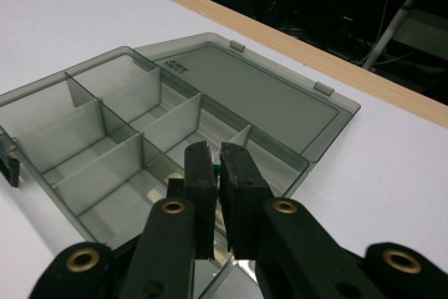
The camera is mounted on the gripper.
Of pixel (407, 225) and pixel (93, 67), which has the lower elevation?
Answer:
Pixel (407, 225).
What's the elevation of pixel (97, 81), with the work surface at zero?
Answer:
26 mm.
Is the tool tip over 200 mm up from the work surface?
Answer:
No.
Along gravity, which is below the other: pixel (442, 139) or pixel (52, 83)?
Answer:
Pixel (442, 139).
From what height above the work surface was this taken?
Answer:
176 mm.
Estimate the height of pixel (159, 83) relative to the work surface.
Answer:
27 mm.
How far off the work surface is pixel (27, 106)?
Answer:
29 mm.
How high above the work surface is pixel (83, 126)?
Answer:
24 mm.
